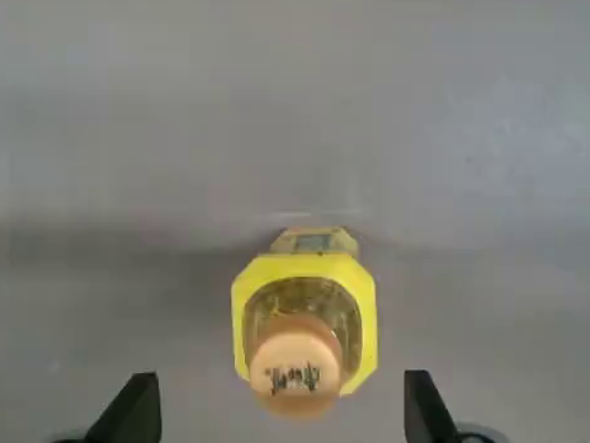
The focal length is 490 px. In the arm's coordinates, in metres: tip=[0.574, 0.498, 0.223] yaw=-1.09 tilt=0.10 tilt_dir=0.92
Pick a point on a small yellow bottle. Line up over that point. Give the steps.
Small yellow bottle: at (303, 300)
Where the gripper would land: (285, 379)
Offset right in the picture ≈ 0.006 m
Offset up in the picture ≈ 0.022 m
Picture right, in the arm's axes = (cos(yaw), sin(yaw)) = (cos(-1.09), sin(-1.09)) = (0.462, -0.887)
Picture up, in the arm's axes = (-sin(yaw), cos(yaw)) = (0.887, 0.462)
Move = offset right × picture right + offset up × picture up = 0.006 × (0.462, -0.887) + 0.022 × (0.887, 0.462) = (0.022, 0.005) m
Target = tip + move = (0.574, 0.498) + (0.022, 0.005) = (0.596, 0.503) m
Length of the move = √(0.022² + 0.005²) = 0.023 m
Lined up before moving (within 0.02 m)? 0.023 ≥ 0.02, so no
